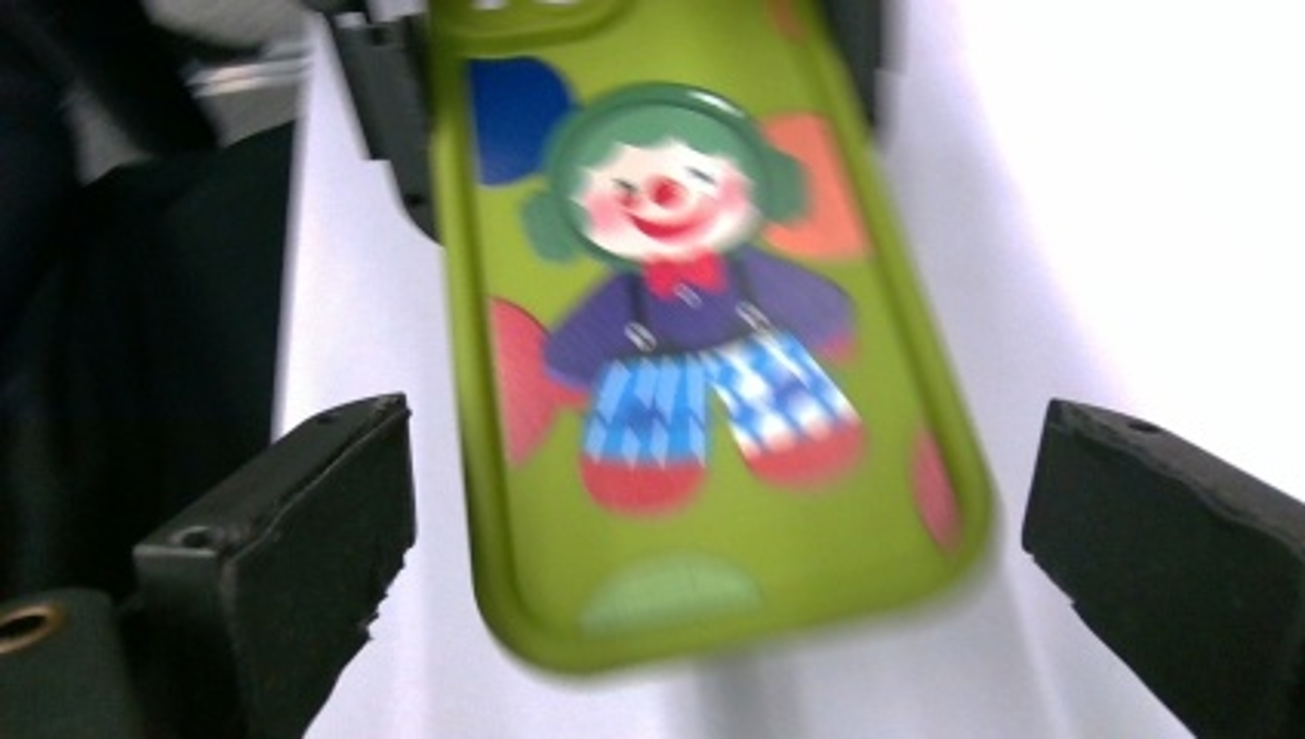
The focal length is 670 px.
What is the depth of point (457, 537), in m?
0.179
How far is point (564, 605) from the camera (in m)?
0.095
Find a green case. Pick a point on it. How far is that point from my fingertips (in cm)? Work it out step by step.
Where the fingertips would meet: at (704, 420), depth ≈ 11.2 cm
Green case: at (727, 475), depth ≈ 10.0 cm
Forward = object depth − fingertip depth = 10.0 − 11.2 = -1.2 cm
Right of the fingertips ≈ 0.2 cm
Down from the fingertips ≈ 0.7 cm
Distance = √(forward² + right² + down²) = √((-1.2)² + 0.2² + 0.7²) = 1.4 cm
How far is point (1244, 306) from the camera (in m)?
0.186
